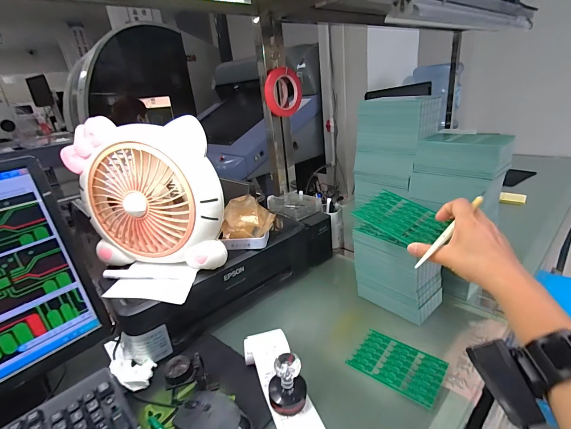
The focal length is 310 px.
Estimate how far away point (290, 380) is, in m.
0.400
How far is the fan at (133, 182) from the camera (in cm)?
52.8
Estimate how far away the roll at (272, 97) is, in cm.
78.8
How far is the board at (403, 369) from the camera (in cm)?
47.8
